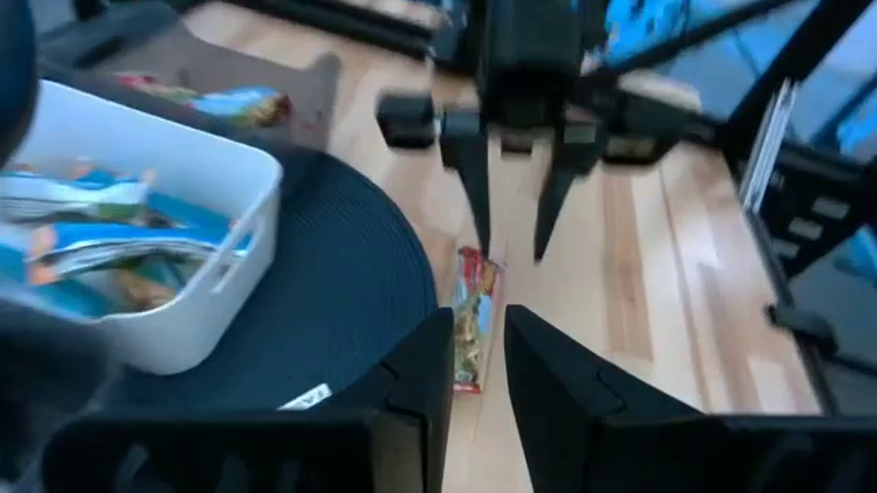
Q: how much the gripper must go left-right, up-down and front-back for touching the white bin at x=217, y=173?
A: Travel 168 mm left, 1 mm up and 212 mm forward.
